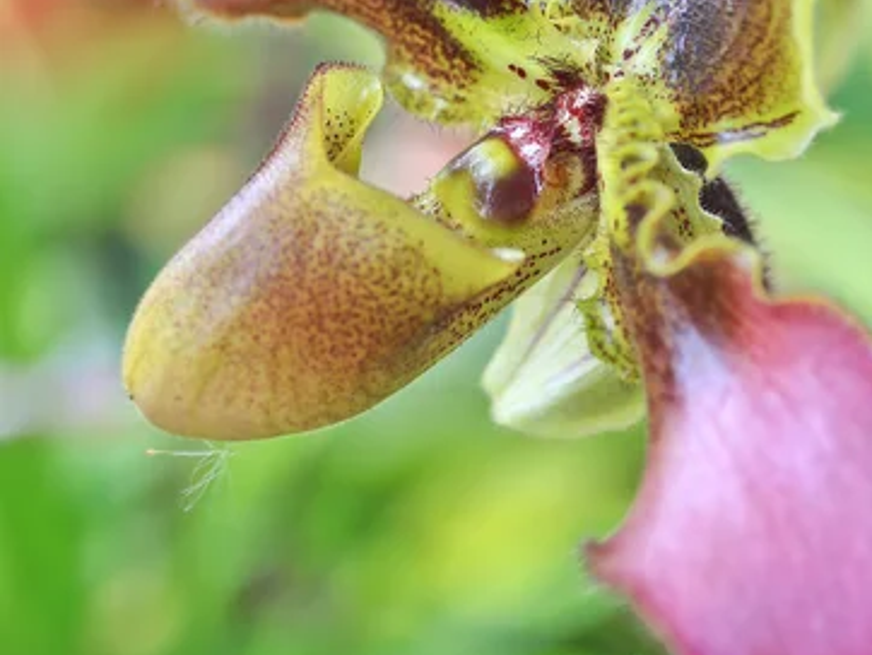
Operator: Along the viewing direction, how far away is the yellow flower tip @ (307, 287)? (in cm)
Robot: 21.5 centimetres, roughly.
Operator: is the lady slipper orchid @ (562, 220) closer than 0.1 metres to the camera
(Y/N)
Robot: N
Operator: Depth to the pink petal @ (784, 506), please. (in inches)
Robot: The camera is 7.8 inches from the pink petal @ (784, 506).
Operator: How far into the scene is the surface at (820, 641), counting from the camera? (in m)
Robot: About 0.193 metres from the camera.
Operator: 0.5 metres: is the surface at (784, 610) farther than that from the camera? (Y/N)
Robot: N
